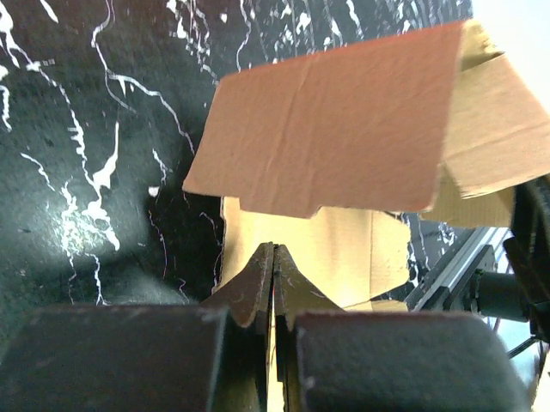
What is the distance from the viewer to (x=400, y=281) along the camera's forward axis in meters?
0.320

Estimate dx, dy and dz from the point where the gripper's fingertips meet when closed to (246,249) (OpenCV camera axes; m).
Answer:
(-0.018, 0.007, 0.070)

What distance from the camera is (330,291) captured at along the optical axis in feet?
0.905

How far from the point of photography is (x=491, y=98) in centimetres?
11.6

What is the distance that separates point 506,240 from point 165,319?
0.833 feet

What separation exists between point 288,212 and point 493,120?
8.0 cm

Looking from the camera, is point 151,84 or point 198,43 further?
point 198,43

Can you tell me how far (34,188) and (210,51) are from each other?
0.129 m

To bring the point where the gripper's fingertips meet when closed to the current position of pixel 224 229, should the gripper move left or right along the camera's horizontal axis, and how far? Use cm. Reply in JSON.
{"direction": "left", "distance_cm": 3.1}

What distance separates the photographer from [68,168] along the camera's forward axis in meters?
0.156

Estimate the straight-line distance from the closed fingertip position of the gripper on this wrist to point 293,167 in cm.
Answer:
5.7

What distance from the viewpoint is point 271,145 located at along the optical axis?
111mm

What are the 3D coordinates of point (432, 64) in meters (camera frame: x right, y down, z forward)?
(0.040, -0.037, 0.084)

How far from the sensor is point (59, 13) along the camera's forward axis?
15.6 centimetres

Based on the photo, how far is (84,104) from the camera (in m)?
0.161

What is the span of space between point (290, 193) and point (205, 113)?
12.8cm

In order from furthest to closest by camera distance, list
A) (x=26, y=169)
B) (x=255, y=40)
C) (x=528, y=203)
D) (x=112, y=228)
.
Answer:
(x=255, y=40) → (x=528, y=203) → (x=112, y=228) → (x=26, y=169)

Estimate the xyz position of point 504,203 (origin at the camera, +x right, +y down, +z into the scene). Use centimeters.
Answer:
(14.0, -0.3, 20.3)

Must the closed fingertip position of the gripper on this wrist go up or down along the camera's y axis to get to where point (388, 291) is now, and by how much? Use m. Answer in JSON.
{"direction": "down", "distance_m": 0.065}

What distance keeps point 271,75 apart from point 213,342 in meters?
0.108

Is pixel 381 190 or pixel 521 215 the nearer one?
pixel 381 190

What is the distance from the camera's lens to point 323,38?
0.287 metres

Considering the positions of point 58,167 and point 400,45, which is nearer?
point 400,45

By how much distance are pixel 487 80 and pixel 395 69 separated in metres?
0.051

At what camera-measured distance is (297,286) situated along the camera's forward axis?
94mm

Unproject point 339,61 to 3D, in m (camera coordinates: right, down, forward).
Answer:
(0.019, -0.046, 0.103)

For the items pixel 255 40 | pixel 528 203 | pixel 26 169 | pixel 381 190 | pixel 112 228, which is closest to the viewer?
pixel 381 190
